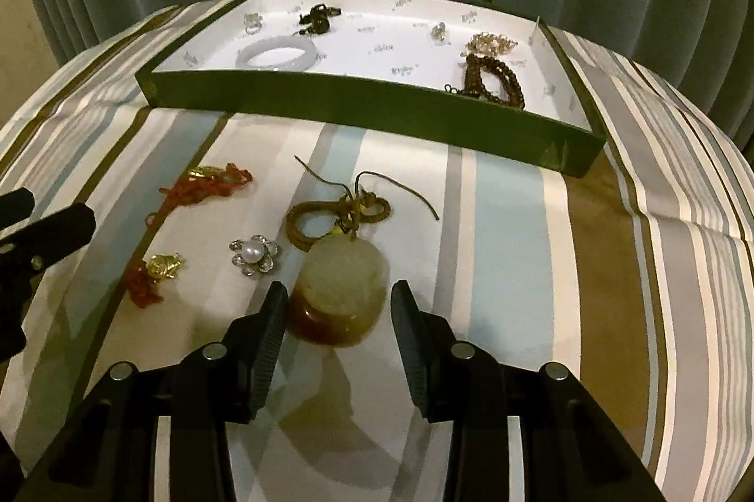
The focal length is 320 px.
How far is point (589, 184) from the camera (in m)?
0.155
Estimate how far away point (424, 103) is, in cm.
15.9
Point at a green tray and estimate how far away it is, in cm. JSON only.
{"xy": [340, 105], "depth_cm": 17.8}
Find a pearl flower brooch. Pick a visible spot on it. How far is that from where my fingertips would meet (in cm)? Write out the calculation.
Where the fingertips would meet: pixel (343, 301), depth ≈ 12.9 cm
Pearl flower brooch: pixel (254, 256), depth ≈ 13.7 cm
Forward = object depth - fingertip depth = 13.7 - 12.9 = 0.8 cm
Right of the fingertips ≈ -3.9 cm
Down from the fingertips ≈ -1.8 cm
Straight-line distance = sqrt(forward^2 + right^2 + down^2) = sqrt(0.8^2 + (-3.9)^2 + (-1.8)^2) = 4.4 cm
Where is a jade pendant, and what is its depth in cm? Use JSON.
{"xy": [340, 292], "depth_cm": 12.1}
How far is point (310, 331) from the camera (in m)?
0.118
